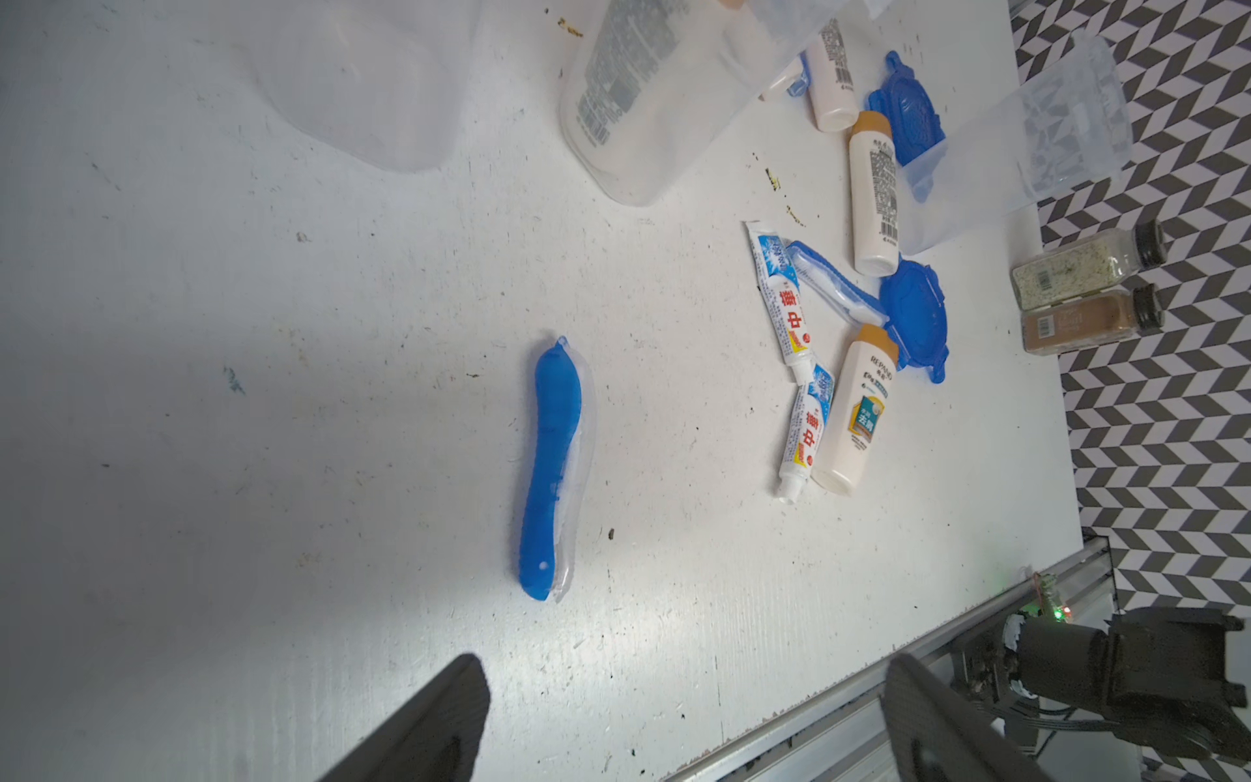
[INFO] the jar at (1092, 264) compared to the toothpaste tube at (775, 275), nearer: toothpaste tube
[INFO] the jar at (1092, 264) - width (cm): 5.4
[INFO] estimated depth of the white bottle at (870, 148) (cm): 34.7
